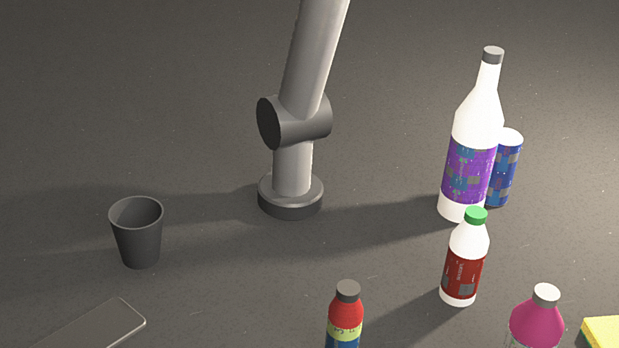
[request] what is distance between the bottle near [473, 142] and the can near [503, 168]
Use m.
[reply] 0.11
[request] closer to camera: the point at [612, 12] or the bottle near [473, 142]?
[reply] bottle near [473, 142]
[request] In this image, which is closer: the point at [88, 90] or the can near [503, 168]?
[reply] can near [503, 168]
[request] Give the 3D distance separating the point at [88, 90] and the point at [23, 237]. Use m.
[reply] 0.47
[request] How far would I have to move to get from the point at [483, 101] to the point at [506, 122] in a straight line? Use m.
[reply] 0.42
